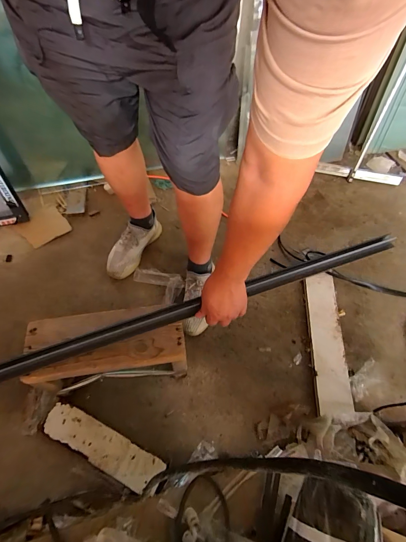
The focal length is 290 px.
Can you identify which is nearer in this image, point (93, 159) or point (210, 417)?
point (210, 417)

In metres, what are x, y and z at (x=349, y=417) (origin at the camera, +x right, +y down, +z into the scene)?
(0.409, 0.408, 0.797)

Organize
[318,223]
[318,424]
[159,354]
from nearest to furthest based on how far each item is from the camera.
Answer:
[159,354], [318,424], [318,223]

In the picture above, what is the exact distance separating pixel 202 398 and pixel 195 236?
483mm

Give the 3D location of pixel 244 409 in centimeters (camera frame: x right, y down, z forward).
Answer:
(12.3, 41.0, 84.5)

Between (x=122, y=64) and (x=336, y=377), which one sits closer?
(x=122, y=64)

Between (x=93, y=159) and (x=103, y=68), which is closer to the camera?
(x=103, y=68)

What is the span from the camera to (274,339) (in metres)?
0.963

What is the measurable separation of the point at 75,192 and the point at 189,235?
663mm

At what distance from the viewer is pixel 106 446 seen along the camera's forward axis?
764 mm

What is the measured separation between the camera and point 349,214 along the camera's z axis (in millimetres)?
1273

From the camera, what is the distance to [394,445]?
2.473ft

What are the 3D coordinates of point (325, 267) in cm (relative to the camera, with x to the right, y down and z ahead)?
(31.6, -0.9, 73.9)

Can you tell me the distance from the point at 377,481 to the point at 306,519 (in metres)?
0.464

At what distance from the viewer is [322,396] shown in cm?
84.4

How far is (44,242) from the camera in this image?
1104 mm

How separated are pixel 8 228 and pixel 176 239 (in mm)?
648

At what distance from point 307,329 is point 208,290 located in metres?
0.537

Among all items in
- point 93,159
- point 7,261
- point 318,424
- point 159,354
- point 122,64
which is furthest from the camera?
point 93,159

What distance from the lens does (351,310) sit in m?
1.012

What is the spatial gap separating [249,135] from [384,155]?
1524 millimetres

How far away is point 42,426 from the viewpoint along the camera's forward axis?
77.1 centimetres

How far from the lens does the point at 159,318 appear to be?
0.668 metres
